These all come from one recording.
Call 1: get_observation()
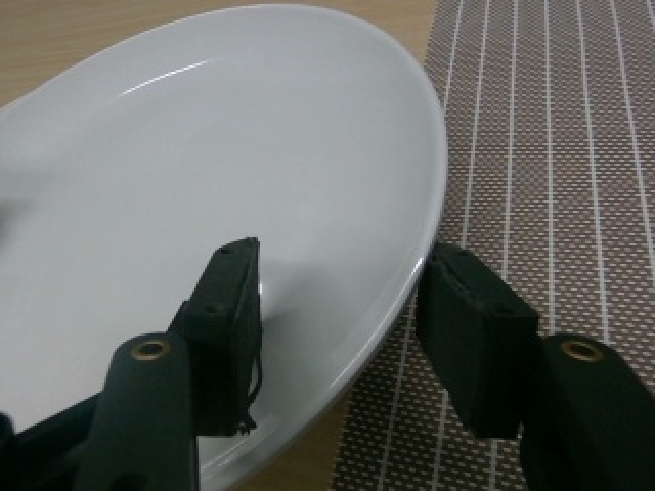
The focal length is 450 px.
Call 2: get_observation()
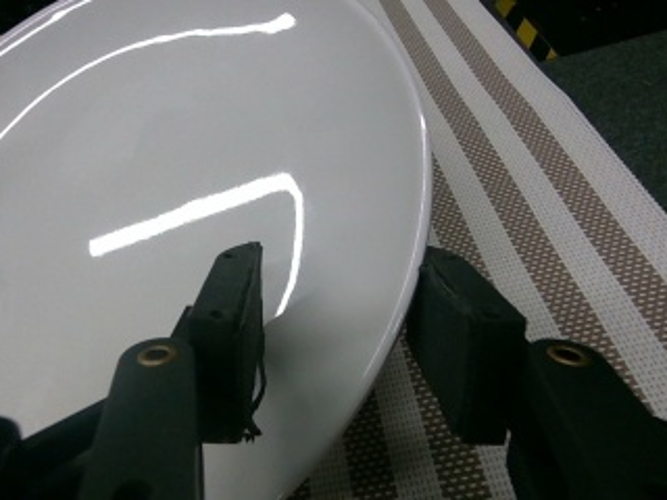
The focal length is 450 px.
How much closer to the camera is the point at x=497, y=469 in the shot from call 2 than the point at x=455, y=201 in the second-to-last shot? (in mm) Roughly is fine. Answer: 39 mm.
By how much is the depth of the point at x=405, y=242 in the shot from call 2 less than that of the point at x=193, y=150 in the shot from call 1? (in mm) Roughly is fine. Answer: 91 mm.
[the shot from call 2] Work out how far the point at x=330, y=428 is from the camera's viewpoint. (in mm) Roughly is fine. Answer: Around 75 mm.
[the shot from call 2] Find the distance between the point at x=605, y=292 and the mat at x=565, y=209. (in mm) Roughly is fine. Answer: Around 34 mm.
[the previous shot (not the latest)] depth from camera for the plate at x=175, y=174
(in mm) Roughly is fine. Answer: Around 178 mm.
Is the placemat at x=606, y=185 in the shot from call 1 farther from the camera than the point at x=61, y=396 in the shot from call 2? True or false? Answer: True.
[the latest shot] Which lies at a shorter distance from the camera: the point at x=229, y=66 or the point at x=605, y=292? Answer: The point at x=605, y=292.
